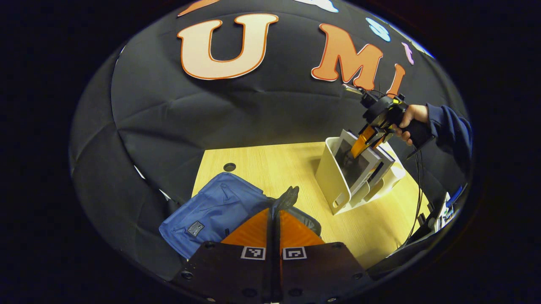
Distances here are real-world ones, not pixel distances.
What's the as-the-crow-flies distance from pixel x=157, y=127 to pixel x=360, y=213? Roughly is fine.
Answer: approx 36 inches
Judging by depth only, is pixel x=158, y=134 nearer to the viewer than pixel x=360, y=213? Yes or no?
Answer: no
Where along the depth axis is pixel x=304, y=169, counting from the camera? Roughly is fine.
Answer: Around 23 inches.
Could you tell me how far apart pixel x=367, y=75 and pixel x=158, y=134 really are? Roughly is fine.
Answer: Somewhere around 39 inches.
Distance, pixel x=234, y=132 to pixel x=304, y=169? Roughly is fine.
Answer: roughly 15 inches
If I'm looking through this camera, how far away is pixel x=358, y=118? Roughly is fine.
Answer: It's about 23 inches away.
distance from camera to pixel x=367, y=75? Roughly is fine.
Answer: It's about 15 inches away.
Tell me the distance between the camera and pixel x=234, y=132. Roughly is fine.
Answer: Roughly 23 inches from the viewpoint.
